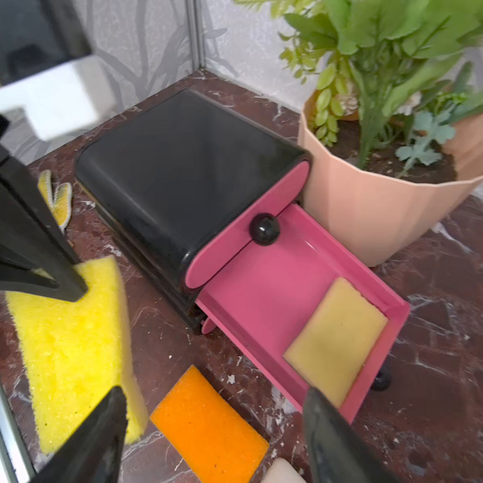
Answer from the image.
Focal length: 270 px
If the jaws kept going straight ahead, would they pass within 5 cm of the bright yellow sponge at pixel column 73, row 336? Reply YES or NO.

NO.

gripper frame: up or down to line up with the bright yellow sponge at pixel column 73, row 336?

Down.

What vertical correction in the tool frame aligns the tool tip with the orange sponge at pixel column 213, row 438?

Down 21.3 cm.

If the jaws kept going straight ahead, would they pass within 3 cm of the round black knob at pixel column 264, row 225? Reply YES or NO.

NO.

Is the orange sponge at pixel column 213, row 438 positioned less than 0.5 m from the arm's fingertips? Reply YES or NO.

YES.

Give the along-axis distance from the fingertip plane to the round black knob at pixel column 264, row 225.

Approx. 17.2 cm.

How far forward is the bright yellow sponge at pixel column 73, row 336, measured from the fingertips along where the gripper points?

Approx. 6.4 cm.

